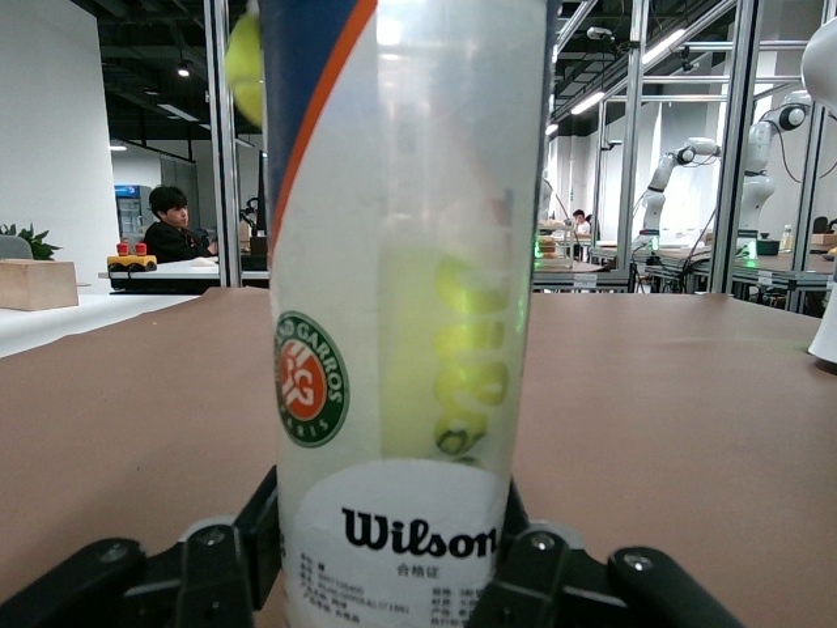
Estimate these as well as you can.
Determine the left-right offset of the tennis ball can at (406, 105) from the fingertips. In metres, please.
0.008 right

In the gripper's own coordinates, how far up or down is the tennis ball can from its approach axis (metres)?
0.106 up

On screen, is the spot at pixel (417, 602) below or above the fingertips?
below

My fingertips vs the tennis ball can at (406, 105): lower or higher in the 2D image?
lower

